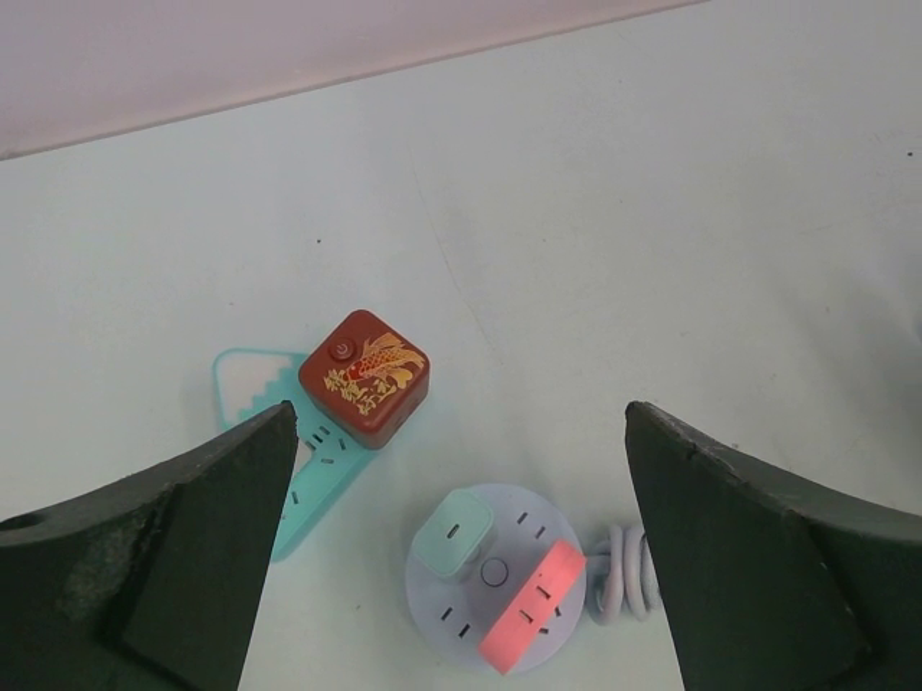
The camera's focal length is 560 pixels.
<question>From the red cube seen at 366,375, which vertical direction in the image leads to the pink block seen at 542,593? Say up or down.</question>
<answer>down</answer>
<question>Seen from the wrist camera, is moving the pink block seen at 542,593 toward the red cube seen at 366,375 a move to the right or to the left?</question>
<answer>left</answer>
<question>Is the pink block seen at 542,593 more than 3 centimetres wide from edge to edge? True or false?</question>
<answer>false</answer>
